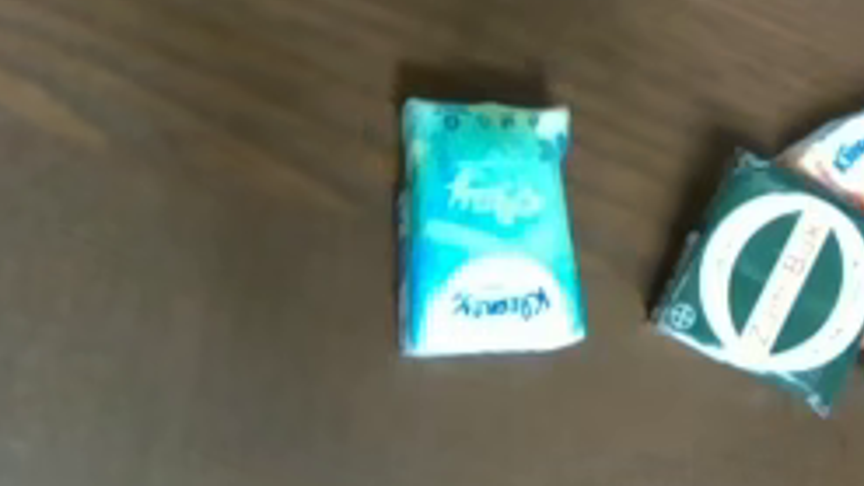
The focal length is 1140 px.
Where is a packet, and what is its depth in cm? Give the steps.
Location: (491, 274)
Opposite edges: (491, 106), (491, 351)
Apparent span = 351 − 106 = 245 px
Actual span ≈ 7.2 cm
Distance = focal length × actual span ÷ apparent span = 1140 × 7.2 ÷ 245 = 33.5 cm
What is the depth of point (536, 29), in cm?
38.8
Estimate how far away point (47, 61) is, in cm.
33.2
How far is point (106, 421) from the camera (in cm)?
31.6
